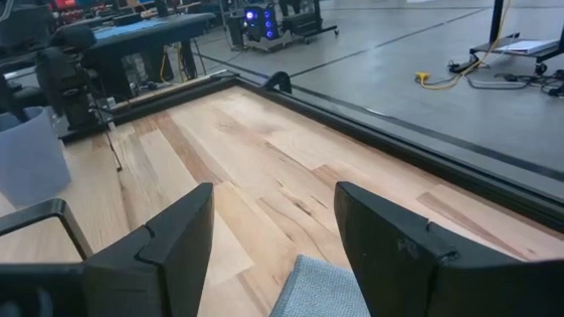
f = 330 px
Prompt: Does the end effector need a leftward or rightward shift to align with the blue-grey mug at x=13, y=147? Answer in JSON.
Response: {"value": "left"}

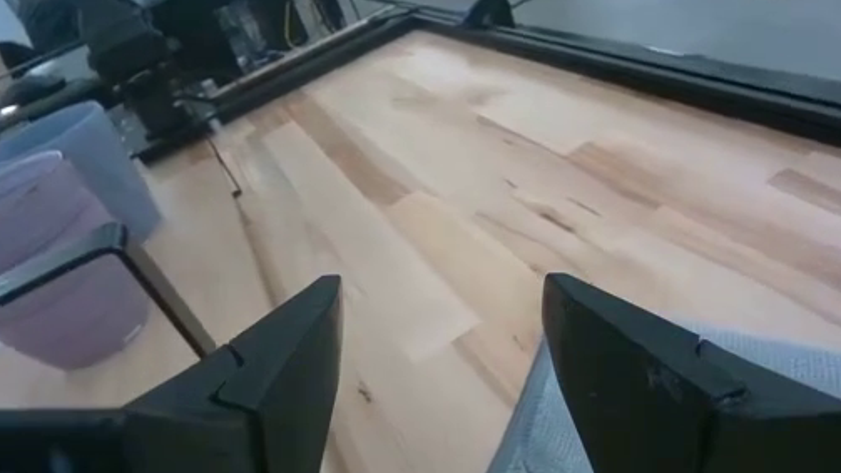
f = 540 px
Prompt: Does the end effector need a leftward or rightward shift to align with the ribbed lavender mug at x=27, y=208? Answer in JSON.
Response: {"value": "left"}

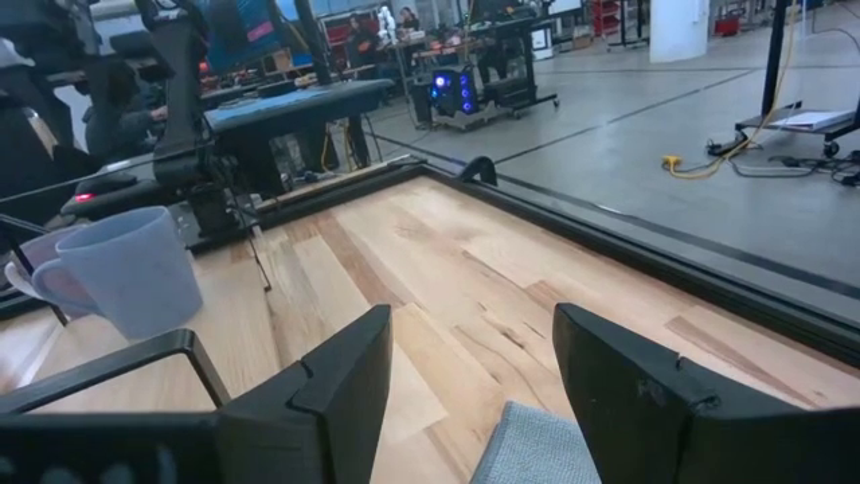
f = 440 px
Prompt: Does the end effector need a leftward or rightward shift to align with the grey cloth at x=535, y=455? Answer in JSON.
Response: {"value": "right"}

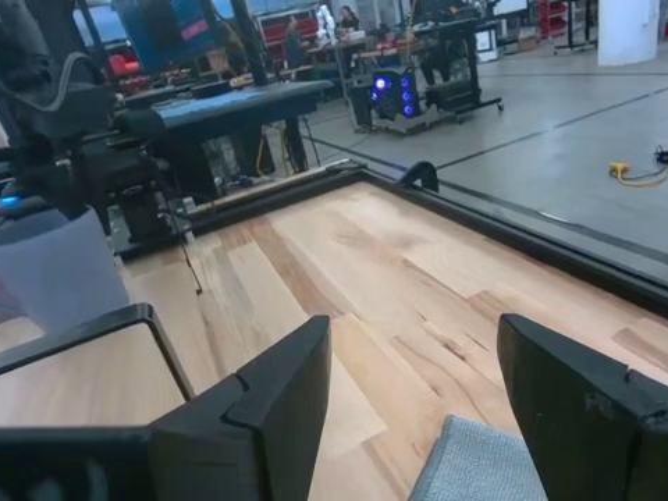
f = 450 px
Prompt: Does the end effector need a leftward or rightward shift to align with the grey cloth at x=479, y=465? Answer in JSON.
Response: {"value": "right"}

